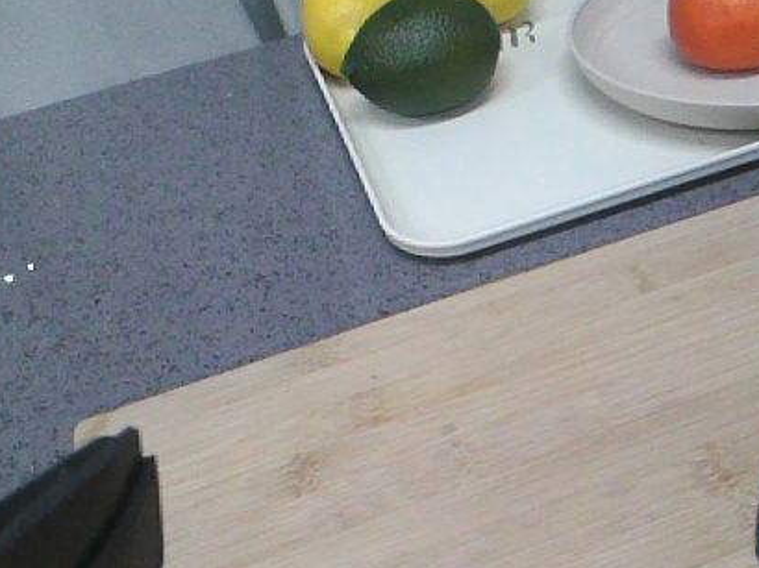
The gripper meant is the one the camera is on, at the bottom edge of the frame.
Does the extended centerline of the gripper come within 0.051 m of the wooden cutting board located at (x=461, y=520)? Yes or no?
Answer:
no
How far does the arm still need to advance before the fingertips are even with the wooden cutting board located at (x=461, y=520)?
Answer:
0.155 m
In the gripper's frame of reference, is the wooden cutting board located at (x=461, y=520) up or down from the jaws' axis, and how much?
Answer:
down: 0.106 m
